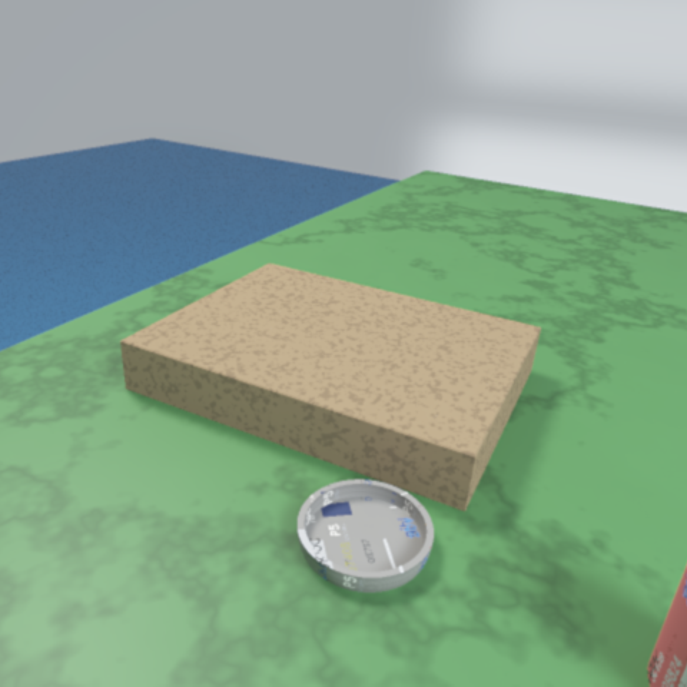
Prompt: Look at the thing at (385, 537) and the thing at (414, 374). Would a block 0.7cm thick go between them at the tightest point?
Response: Yes.

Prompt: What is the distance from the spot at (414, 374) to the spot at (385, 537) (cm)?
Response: 10.7cm.

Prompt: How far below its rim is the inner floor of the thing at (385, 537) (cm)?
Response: 0.8cm.

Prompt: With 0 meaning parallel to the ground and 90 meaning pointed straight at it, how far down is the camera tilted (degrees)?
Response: 27 deg.

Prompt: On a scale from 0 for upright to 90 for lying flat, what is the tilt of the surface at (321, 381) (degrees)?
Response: 90 deg.

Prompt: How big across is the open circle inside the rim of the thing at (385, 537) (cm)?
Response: 5.8cm.

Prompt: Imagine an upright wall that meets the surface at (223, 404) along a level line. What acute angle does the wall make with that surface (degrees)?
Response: 0 deg.

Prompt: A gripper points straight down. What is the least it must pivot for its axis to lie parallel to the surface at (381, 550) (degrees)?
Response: 90 deg.

